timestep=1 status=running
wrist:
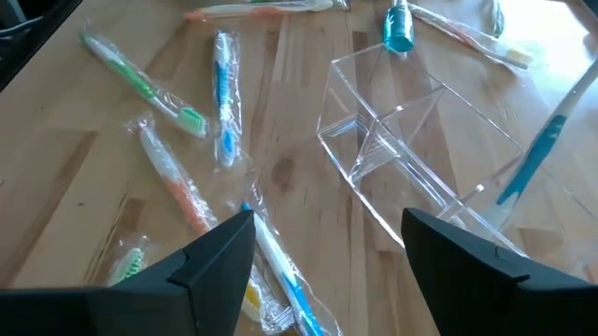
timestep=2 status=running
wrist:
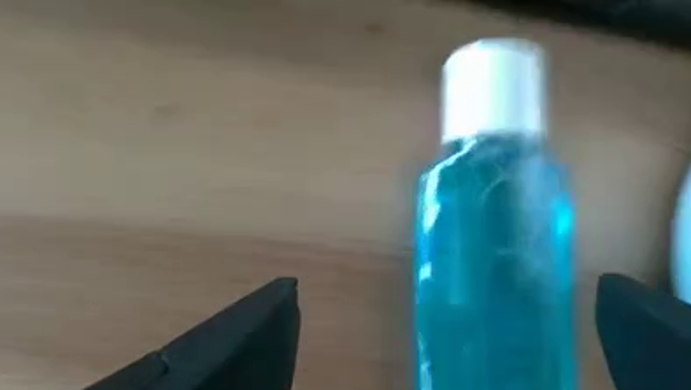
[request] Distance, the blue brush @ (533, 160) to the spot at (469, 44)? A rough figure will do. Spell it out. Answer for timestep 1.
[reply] Two hundred seventy-four millimetres.
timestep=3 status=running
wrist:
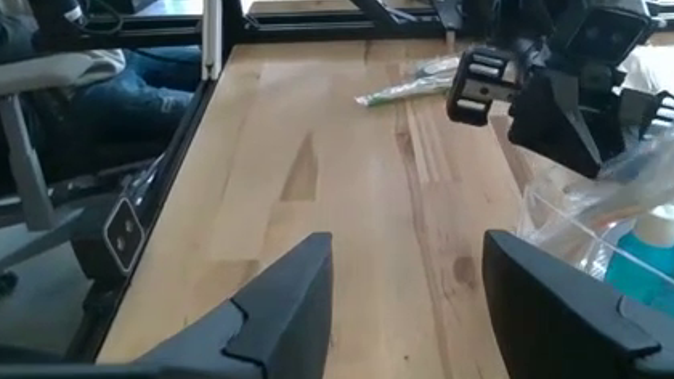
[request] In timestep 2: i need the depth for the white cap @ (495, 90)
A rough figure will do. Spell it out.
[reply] One hundred six millimetres.
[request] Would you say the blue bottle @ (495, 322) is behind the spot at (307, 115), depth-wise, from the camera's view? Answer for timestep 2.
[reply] No.
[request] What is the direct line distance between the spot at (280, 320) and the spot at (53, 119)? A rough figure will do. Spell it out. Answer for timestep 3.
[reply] One thousand two hundred eight millimetres.
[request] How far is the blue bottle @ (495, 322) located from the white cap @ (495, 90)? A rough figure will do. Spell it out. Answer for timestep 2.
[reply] Forty-four millimetres.
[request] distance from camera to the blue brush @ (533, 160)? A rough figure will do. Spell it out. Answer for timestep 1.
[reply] One hundred seventy-six millimetres.
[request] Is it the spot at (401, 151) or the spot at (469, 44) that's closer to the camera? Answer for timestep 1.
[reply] The spot at (401, 151).
